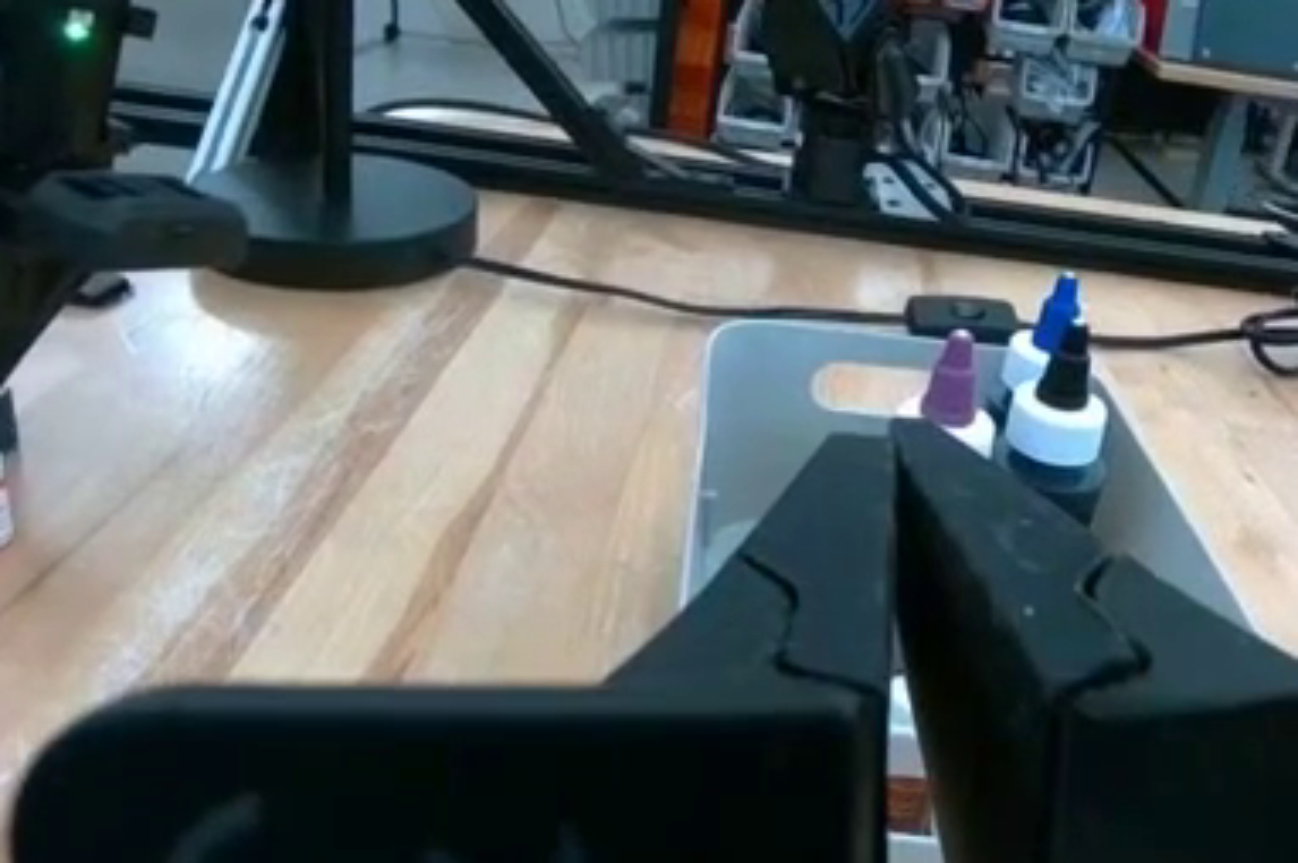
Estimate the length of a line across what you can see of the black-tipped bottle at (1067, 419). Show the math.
Real span ~ 2.7 cm
Edges: (1010, 419), (1106, 419)
Span in pixels = 1106 - 1010 = 96 px
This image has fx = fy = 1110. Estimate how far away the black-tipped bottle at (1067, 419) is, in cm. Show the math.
Depth = focal length * real span / span in pixels = 1110 * 2.7 / 96 = 31.2 cm
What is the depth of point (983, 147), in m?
2.275
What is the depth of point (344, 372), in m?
0.482
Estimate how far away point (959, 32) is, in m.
2.237
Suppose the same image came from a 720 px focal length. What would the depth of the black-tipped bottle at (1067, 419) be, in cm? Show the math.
Depth = focal length * real span / span in pixels = 720 * 2.7 / 96 = 20.3 cm
